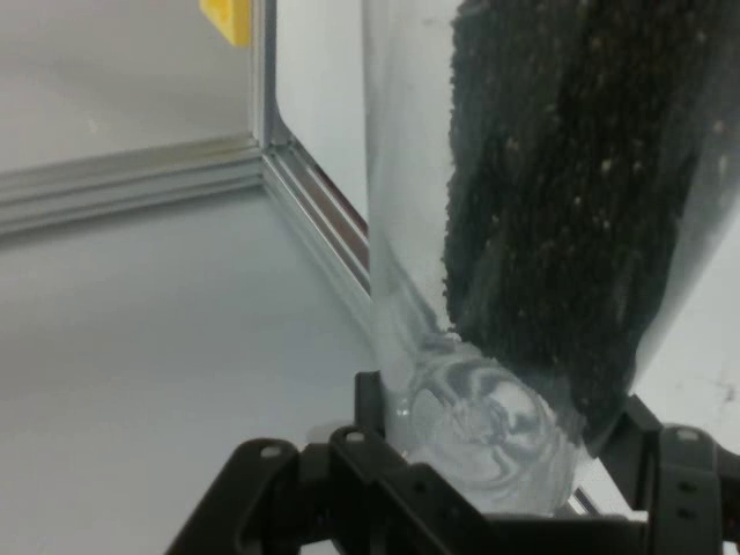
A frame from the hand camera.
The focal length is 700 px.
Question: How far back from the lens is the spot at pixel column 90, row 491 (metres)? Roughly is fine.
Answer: 0.63 m.

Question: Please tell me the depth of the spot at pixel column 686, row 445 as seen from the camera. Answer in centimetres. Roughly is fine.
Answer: 13 cm.

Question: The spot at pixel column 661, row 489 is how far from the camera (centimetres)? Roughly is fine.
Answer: 11 cm.

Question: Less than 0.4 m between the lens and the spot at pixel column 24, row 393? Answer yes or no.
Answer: No.

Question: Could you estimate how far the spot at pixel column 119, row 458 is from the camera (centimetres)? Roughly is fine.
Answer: 66 cm.

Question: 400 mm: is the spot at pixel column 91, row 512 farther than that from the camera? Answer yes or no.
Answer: Yes.

